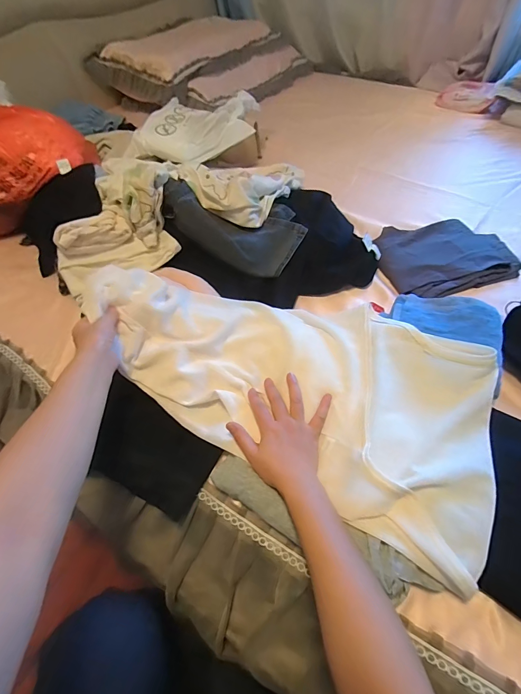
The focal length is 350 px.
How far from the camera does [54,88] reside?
1.21 metres

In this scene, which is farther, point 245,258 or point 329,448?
point 245,258

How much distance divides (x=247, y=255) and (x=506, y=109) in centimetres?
113.5

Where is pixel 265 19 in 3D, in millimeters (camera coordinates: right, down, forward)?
(24, -1567, 1663)

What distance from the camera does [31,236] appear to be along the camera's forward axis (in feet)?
2.75

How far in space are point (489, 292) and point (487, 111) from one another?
38.91 inches

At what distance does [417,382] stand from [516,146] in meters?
1.06

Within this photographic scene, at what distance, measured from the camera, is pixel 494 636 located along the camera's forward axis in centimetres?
38.2

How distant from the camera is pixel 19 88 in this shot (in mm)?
1144

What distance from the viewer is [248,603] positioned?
1.576 feet

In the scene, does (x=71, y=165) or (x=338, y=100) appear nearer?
(x=71, y=165)

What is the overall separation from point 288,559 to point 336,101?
1597mm

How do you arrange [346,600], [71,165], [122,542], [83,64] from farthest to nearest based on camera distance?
[83,64] → [71,165] → [122,542] → [346,600]

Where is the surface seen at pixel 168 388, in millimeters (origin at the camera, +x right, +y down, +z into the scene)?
(-147, 66, 553)

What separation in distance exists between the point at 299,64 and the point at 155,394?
5.490 ft

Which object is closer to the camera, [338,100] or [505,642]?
[505,642]

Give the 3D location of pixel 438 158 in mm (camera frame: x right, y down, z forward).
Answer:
(550, -583, 1074)

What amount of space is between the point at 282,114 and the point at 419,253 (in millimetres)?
898

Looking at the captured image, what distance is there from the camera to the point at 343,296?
702 mm

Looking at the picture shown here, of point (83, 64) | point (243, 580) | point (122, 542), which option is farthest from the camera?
point (83, 64)

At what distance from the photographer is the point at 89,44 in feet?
4.19

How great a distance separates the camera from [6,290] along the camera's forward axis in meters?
0.74

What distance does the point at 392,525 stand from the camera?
1.322 ft
